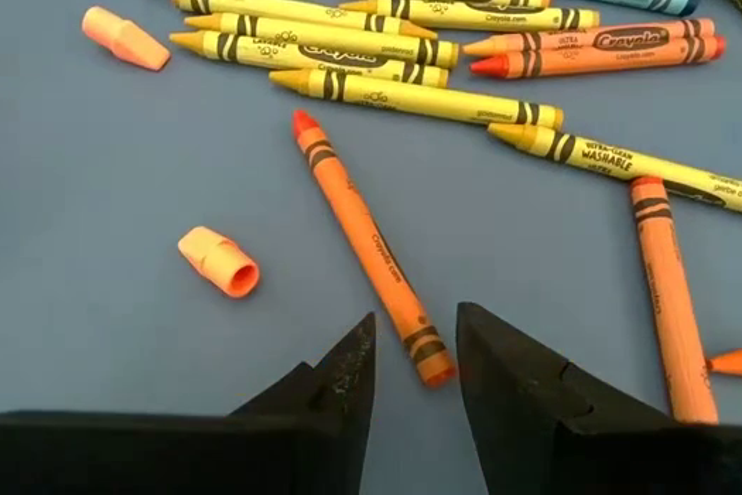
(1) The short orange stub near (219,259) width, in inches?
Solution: Around 0.4 inches.
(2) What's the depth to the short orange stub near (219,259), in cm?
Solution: Around 11.1 centimetres.
